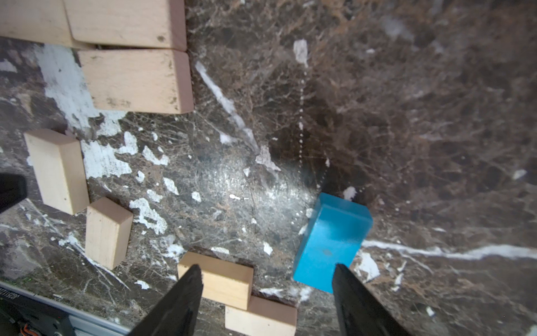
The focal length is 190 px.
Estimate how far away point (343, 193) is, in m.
0.117
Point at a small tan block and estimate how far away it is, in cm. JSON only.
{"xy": [226, 278], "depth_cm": 14.4}
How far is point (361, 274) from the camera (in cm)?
13.5
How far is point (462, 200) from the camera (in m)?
0.104
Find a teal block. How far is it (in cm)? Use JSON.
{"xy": [340, 224], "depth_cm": 10.7}
